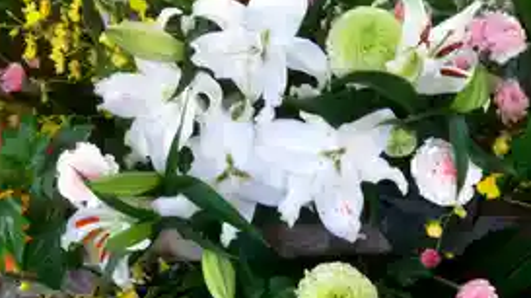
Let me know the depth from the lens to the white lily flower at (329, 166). 1.201 m
